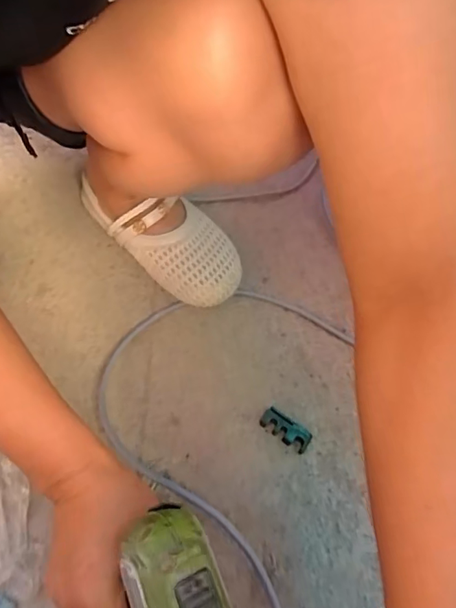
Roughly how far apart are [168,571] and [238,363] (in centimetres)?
29.8

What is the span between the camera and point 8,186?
63.9 cm

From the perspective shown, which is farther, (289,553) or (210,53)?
(289,553)

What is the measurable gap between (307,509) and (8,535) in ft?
0.92

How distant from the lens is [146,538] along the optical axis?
0.936ft

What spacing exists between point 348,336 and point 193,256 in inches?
8.04

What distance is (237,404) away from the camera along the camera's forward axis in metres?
0.54

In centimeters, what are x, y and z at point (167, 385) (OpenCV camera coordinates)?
(-6.5, 8.6, 53.3)

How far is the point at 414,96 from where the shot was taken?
183 millimetres

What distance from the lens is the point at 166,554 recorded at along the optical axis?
0.28 meters

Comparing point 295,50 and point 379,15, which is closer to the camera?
point 379,15

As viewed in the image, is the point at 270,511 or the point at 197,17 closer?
the point at 197,17

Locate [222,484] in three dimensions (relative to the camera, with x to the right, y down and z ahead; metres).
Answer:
(-0.006, 0.177, 0.499)

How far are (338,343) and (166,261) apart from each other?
0.22m

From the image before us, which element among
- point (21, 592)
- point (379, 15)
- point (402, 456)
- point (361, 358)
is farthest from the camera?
point (21, 592)

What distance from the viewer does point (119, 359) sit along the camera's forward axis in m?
0.54

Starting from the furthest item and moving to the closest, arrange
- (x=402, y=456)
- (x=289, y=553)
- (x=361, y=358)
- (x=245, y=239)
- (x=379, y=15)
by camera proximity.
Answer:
1. (x=245, y=239)
2. (x=289, y=553)
3. (x=361, y=358)
4. (x=402, y=456)
5. (x=379, y=15)

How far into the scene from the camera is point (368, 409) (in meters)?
0.26

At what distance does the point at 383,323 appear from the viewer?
246 mm

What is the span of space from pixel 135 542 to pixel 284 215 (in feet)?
1.56

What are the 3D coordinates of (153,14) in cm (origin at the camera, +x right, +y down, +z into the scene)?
(-3.2, -12.4, 20.5)

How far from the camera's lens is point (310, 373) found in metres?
0.56

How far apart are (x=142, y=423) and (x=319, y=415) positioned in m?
0.19
